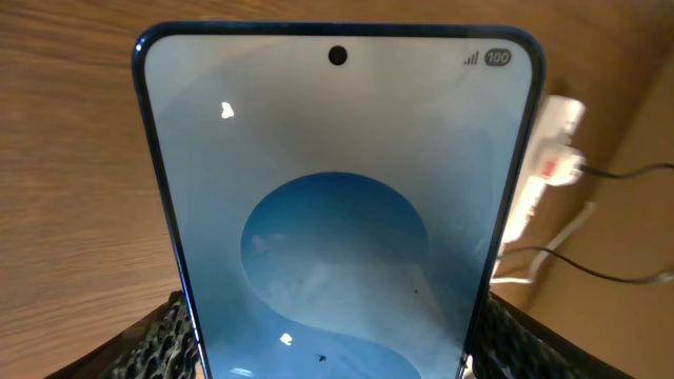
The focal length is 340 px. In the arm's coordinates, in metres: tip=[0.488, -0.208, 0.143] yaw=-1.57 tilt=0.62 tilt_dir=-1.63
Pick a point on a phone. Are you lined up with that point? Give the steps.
Phone: at (338, 131)
Where the gripper would land if lowered vertically: (334, 311)
Offset right in the picture: about -0.002 m
Offset up in the picture: about 0.053 m
Picture right, in the arm's axes = (cos(yaw), sin(yaw)) = (cos(-1.57), sin(-1.57)) = (0.001, -1.000)
Picture up, in the arm's axes = (-sin(yaw), cos(yaw)) = (1.000, 0.001)
Move = offset right * picture right + offset up * picture up = -0.002 * (0.001, -1.000) + 0.053 * (1.000, 0.001) = (0.053, 0.002) m
Target = tip + move = (0.488, -0.208) + (0.053, 0.002) = (0.541, -0.206) m
Distance to move = sqrt(0.053^2 + 0.002^2) = 0.053 m
Lined up (within 0.02 m)? 0.053 >= 0.02, so no
